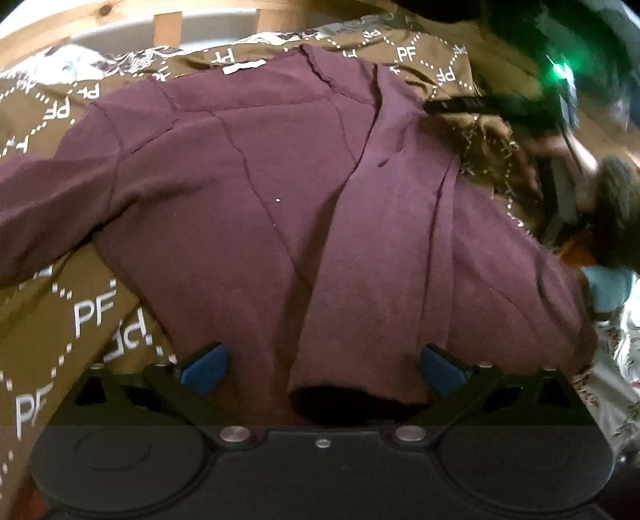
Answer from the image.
As far as I can tell, the spot at pixel x=184, y=231 is 19.2 cm from the camera.
Looking through the camera, the spot at pixel x=369, y=293 is about 17.4 cm away.
The range from the camera to the spot at pixel x=182, y=316 is 15.5 cm.
The spot at pixel x=507, y=431 is at a depth of 5.2 cm.
From the lens, the spot at pixel x=217, y=301 is about 16.5 cm away.
The spot at pixel x=123, y=371 lies at roughly 12.8 cm from the camera.
